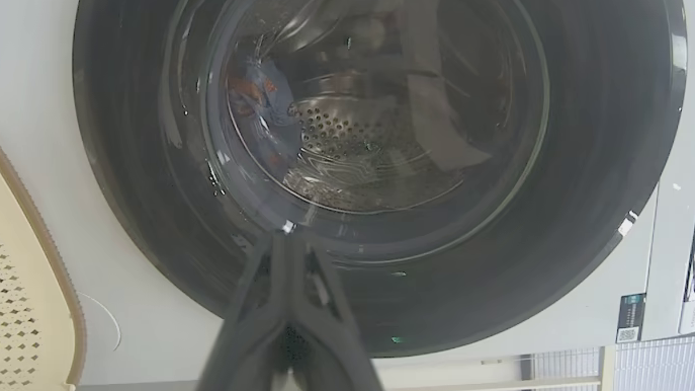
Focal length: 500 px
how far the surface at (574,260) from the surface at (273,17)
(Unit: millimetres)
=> approx. 337 millimetres
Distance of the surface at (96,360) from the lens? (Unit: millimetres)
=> approx. 595 millimetres
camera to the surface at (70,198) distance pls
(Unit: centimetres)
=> approx. 47.9 centimetres
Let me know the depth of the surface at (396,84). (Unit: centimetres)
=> approx. 45.8 centimetres
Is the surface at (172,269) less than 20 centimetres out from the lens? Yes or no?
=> no
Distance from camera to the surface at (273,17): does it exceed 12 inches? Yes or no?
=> yes
